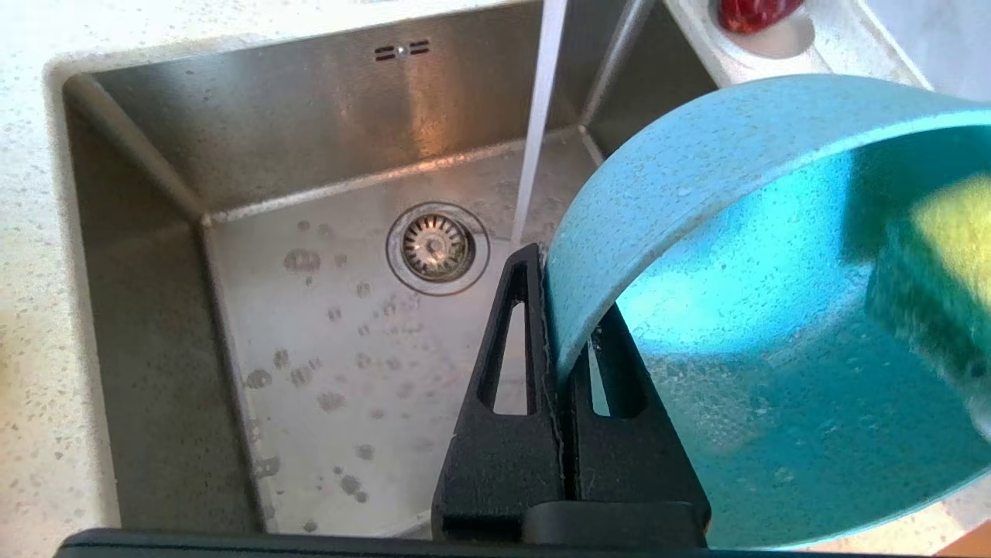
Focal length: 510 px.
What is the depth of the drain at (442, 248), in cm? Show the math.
Physical span ≈ 12.2 cm
Opposite edges: (386, 248), (488, 248)
Span in pixels = 488 − 386 = 102 px
Distance = focal length × physical span / span in pixels = 510 × 12.2 / 102 = 61.0 cm
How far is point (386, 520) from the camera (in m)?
0.47
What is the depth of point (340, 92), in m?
0.47
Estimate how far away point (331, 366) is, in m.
0.54
